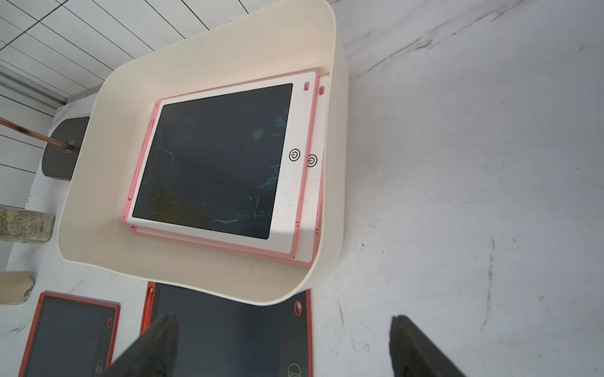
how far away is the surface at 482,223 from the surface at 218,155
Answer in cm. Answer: 27 centimetres
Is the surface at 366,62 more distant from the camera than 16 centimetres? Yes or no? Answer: Yes
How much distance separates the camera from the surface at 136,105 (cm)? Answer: 41 centimetres
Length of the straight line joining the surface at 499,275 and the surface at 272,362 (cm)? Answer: 19 centimetres
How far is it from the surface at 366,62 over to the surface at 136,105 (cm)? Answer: 36 centimetres
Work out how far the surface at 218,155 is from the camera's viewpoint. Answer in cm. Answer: 32 centimetres
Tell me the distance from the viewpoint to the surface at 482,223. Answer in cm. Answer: 21 centimetres
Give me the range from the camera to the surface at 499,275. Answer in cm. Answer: 20 centimetres
